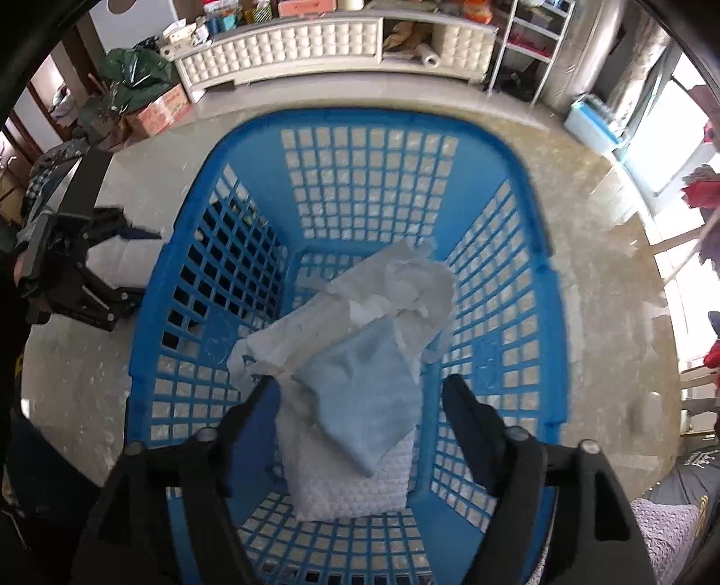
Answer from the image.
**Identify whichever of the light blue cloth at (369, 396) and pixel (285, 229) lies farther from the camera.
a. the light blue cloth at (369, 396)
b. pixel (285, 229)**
b

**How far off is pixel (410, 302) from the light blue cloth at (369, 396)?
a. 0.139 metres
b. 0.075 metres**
b

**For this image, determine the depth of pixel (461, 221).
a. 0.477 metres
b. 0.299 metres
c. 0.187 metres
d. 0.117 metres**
c

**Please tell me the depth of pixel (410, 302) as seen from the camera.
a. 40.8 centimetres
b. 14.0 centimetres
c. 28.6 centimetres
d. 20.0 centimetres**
d

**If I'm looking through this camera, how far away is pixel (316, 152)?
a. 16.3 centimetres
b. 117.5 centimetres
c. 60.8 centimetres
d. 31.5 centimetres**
a

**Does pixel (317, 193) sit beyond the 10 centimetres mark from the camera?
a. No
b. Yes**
b

